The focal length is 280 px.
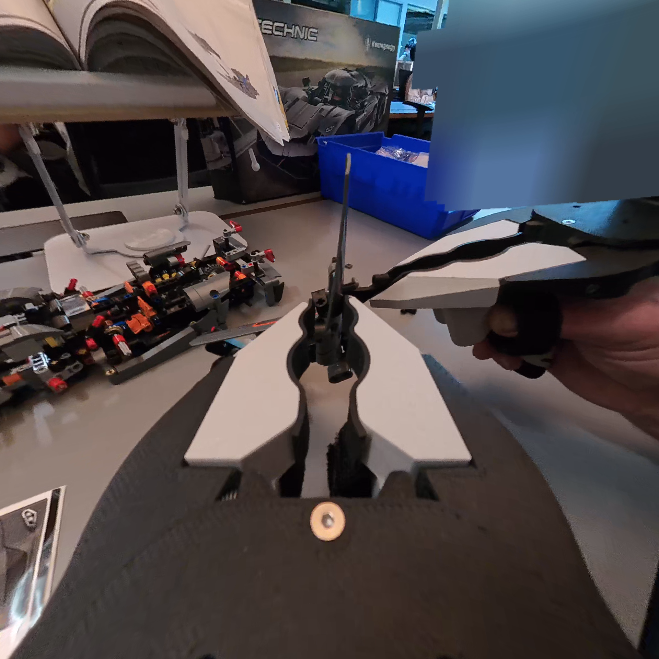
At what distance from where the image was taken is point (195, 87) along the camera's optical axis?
0.955 feet

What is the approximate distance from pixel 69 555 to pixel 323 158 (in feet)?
1.979

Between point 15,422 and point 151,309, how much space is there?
11.8cm

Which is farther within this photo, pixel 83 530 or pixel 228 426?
pixel 83 530

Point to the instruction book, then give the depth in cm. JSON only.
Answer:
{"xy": [142, 53], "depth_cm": 24.1}

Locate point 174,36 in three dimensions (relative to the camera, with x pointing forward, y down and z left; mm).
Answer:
(226, -240, 127)

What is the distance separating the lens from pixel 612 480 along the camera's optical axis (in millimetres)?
196

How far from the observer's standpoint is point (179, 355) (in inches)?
9.88

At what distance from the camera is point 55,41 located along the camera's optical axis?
205 millimetres

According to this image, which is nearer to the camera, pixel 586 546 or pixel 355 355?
pixel 355 355

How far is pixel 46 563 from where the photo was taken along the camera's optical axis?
0.473ft

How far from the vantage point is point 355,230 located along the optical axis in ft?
1.558

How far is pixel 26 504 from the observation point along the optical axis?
0.162 m

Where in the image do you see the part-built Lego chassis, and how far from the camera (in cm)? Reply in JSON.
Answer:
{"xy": [142, 313], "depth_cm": 26.2}

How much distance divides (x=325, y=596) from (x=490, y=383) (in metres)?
0.258

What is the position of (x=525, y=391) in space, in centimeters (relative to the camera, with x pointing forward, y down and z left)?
(24.9, 5.5, -17.7)

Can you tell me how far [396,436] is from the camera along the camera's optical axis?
0.068 m

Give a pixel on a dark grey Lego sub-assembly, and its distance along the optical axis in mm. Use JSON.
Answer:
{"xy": [326, 342], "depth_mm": 146}

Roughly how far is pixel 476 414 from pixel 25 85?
365 millimetres

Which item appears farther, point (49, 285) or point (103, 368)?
point (49, 285)

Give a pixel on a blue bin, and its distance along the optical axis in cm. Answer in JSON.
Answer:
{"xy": [374, 185], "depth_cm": 48.2}
